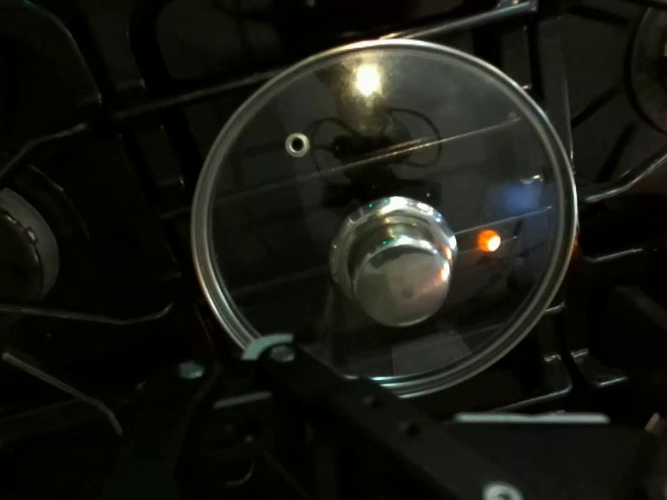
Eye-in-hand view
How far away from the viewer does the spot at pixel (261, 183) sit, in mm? 255
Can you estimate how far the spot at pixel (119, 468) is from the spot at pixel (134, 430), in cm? 0.9
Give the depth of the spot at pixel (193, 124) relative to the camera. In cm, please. 28.1
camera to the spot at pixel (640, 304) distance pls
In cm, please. 13.6
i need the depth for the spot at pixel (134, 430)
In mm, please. 92
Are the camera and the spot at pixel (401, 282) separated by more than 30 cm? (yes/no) No
